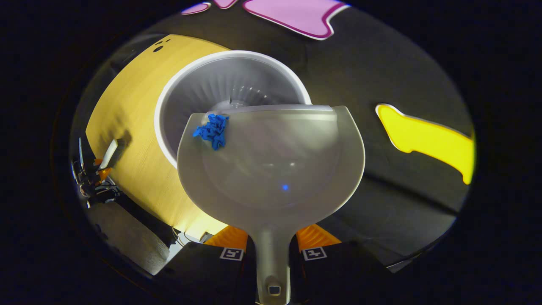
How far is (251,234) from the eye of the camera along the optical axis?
0.295 feet

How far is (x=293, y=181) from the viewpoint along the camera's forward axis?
5.96 inches

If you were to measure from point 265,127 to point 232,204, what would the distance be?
0.108 m

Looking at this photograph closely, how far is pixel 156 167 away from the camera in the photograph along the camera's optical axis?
262mm

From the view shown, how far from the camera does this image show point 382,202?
329mm

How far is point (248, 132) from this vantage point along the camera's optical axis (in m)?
0.161

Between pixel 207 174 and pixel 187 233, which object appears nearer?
pixel 207 174

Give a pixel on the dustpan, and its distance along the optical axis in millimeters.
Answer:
(275, 169), 157 millimeters

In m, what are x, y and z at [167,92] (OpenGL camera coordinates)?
(-0.119, 0.082, -0.103)

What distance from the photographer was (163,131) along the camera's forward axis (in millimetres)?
111

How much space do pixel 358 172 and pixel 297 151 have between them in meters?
0.076

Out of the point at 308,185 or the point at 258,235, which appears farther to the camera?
the point at 308,185

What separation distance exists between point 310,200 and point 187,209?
351 millimetres

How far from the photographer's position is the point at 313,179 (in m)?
0.148

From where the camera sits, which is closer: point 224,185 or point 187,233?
point 224,185

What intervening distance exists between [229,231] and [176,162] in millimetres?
94

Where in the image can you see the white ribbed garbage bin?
(190, 89)

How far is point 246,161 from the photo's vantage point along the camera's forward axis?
159mm

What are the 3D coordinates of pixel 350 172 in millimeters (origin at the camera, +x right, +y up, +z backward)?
(81, -19, -121)
